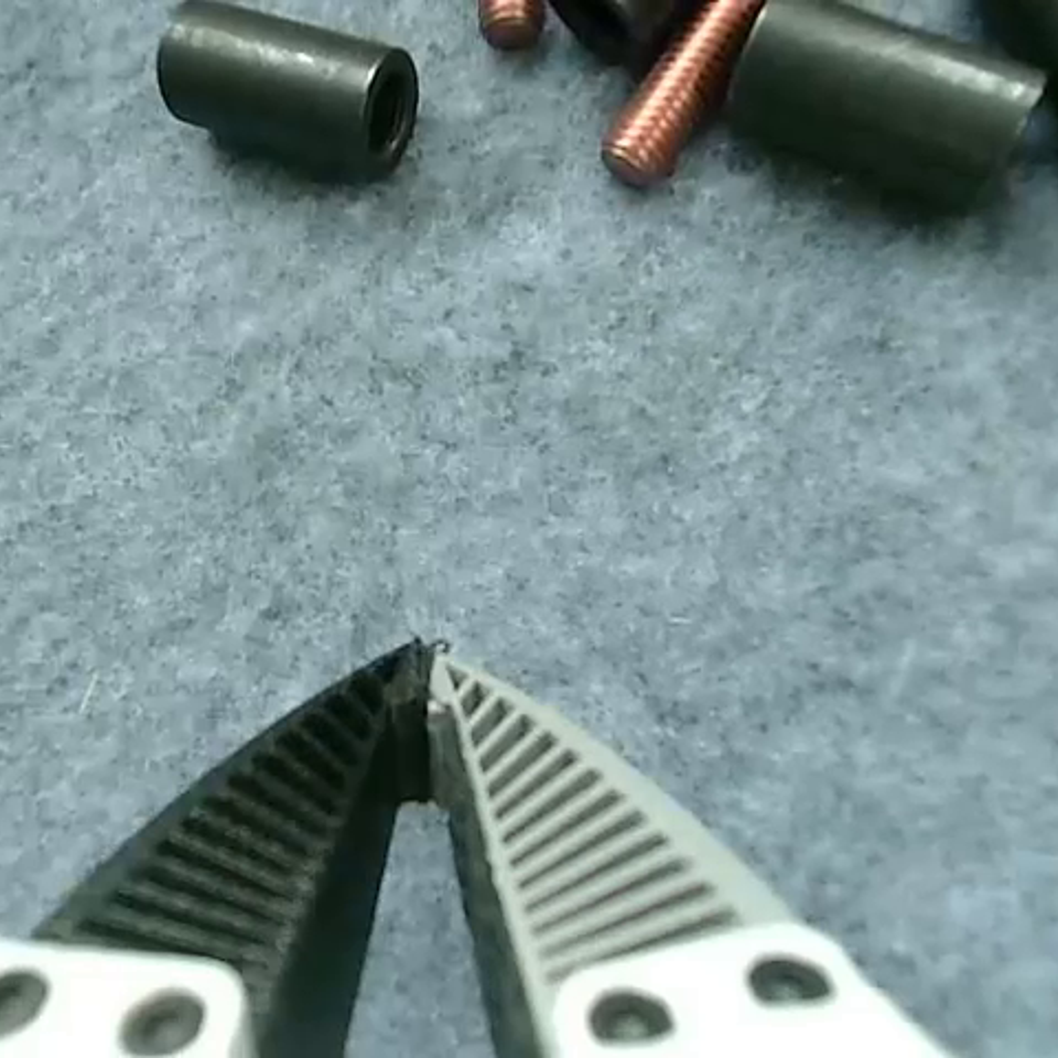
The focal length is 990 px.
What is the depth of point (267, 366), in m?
0.15
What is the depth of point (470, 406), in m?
0.14
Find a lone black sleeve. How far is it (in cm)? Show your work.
Location: (289, 82)
Edge pixels: (156, 60), (412, 127)
Apparent size = √((412 - 156)² + (127 - 60)²) = 265 px
Actual size ≈ 3.8 cm
Distance from the camera = focal length · actual size / apparent size = 990 · 3.8 / 265 = 14.2 cm
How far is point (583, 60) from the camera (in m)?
0.15
